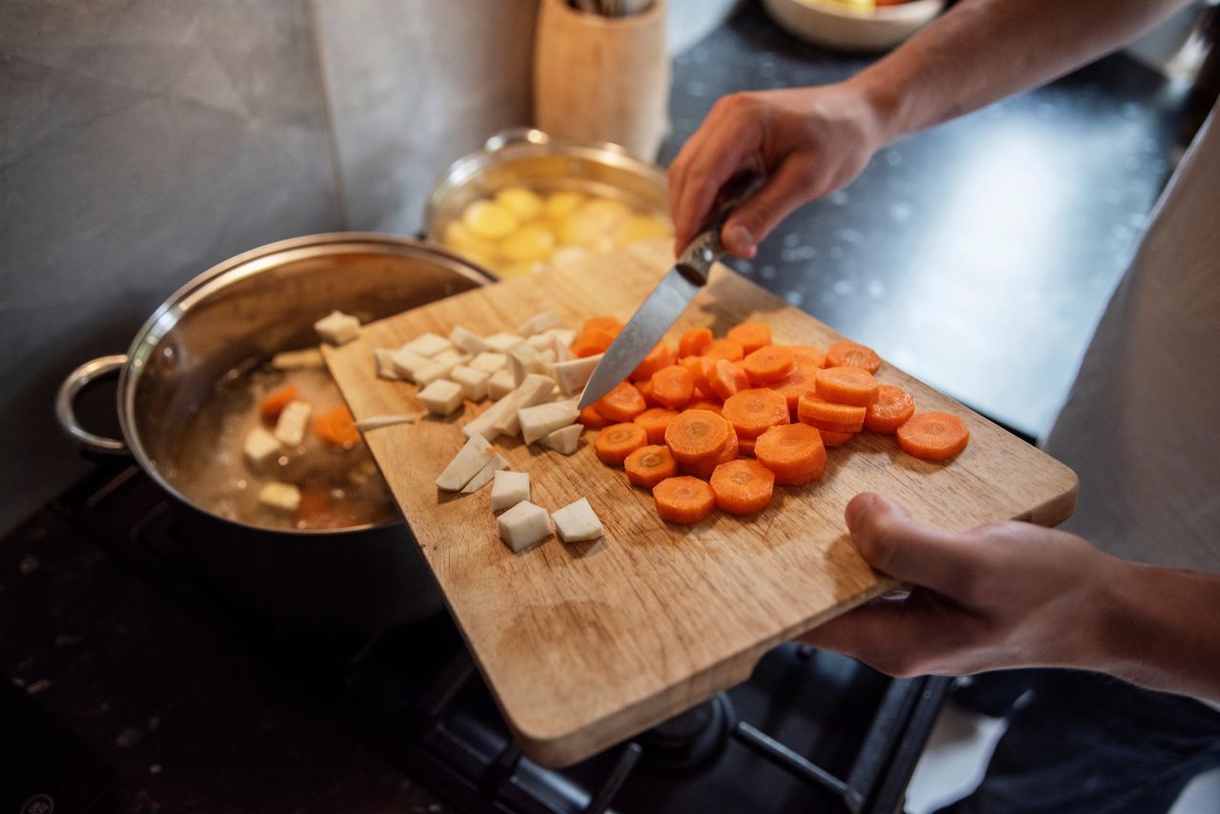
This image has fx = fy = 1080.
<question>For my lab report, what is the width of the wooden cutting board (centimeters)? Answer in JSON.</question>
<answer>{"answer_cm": 23.5}</answer>
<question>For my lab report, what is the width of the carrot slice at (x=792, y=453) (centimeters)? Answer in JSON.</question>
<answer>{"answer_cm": 3.4}</answer>
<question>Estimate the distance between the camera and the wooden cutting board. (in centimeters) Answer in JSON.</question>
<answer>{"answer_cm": 53.2}</answer>
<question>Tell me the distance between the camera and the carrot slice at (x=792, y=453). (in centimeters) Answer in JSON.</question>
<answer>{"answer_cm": 56.0}</answer>
